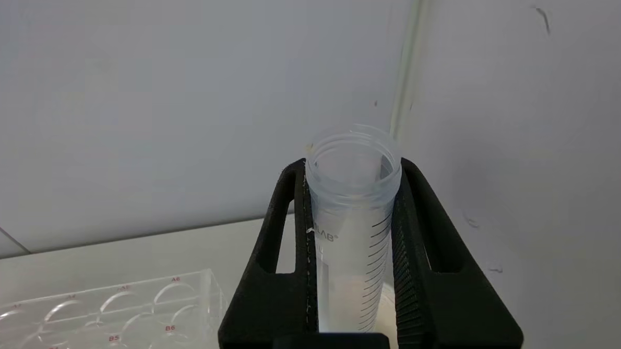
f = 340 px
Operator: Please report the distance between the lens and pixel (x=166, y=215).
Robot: About 369 mm from the camera.
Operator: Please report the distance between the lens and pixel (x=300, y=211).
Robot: About 142 mm from the camera.
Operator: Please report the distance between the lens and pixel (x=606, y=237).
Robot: About 144 mm from the camera.
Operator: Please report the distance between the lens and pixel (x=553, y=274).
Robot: About 175 mm from the camera.
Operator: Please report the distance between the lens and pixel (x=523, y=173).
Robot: About 188 mm from the camera.
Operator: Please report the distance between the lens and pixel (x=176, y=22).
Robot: About 241 mm from the camera.
